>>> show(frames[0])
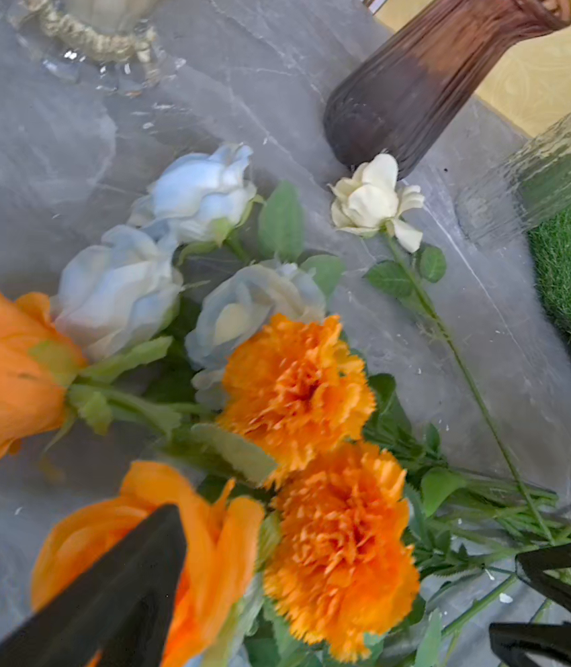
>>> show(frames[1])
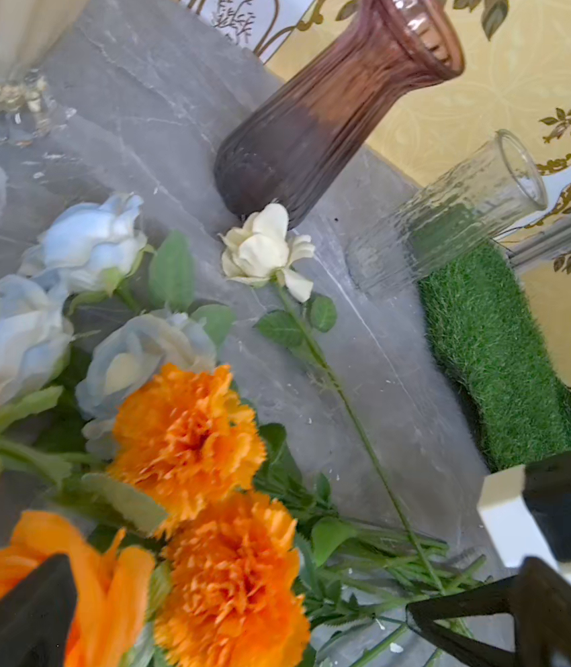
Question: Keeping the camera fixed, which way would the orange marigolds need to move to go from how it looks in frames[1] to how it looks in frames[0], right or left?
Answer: right

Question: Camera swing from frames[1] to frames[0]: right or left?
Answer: left

